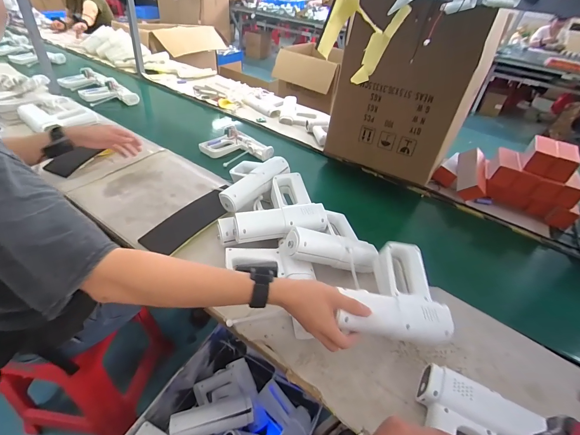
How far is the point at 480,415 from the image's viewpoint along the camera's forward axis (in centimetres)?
45.1

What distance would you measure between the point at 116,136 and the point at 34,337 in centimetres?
51.7

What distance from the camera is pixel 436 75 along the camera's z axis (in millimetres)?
736

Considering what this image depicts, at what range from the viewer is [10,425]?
93.4cm

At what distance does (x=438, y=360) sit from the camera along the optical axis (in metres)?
0.560

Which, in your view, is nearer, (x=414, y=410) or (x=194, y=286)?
(x=194, y=286)

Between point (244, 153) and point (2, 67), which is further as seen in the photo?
point (2, 67)

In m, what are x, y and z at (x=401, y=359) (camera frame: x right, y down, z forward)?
(0.207, 0.263, 0.552)

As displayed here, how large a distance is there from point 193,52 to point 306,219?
1799mm

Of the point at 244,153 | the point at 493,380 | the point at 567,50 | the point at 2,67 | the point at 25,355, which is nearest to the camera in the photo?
the point at 493,380

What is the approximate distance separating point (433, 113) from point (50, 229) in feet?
2.772

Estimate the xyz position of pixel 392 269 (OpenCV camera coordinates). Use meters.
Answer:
(0.189, 0.096, 0.550)

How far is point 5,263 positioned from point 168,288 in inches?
8.37

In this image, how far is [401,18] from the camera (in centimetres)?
43.6

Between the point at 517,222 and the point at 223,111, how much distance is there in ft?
3.874

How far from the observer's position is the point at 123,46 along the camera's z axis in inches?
64.06

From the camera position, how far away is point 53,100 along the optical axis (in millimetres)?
1009

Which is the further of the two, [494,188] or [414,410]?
[494,188]

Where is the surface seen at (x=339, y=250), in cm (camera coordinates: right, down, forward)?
(10.0, 6.6, 60.1)

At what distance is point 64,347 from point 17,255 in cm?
38.6

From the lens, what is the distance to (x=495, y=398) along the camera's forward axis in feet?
1.550

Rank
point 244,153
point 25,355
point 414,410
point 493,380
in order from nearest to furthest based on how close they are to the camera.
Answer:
point 414,410 < point 493,380 < point 25,355 < point 244,153

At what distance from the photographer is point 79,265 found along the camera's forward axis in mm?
354
